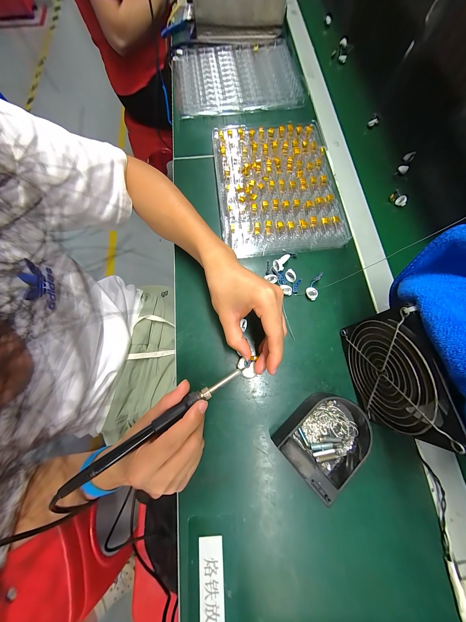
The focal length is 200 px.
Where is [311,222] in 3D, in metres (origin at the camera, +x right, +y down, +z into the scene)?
(0.124, -0.138, 0.313)

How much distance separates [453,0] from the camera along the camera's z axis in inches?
16.66

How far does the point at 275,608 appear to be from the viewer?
210 millimetres

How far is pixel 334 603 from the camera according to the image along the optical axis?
21.2cm

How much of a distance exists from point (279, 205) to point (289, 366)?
0.25 metres

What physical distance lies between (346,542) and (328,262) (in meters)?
0.35

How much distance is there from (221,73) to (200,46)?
0.08m

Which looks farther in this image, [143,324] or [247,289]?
[143,324]

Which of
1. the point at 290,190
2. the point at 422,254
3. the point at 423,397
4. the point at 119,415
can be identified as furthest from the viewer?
the point at 119,415

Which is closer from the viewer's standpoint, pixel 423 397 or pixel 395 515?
pixel 423 397

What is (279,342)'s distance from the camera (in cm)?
20.1

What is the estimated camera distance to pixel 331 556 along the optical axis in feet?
0.73

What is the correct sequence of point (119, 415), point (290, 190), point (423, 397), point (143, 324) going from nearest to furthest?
point (423, 397) → point (290, 190) → point (119, 415) → point (143, 324)

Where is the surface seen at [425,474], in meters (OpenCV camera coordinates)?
(0.229, 0.194, 0.237)

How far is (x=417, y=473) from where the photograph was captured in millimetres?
238

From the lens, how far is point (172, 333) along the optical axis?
1.592 feet

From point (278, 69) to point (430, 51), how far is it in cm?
41.6

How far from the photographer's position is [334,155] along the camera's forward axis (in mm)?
390

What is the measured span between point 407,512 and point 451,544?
0.05 m

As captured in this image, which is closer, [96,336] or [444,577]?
[444,577]

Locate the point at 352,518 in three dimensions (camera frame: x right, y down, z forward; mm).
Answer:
(136, 235, 227)

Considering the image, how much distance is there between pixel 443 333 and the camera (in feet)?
0.49
